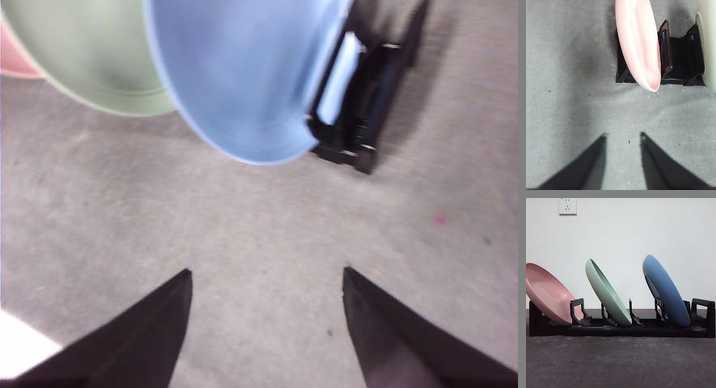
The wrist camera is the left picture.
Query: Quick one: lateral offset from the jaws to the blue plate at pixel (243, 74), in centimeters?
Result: Left by 1.8 cm
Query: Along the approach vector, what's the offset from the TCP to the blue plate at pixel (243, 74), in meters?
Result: 0.190 m
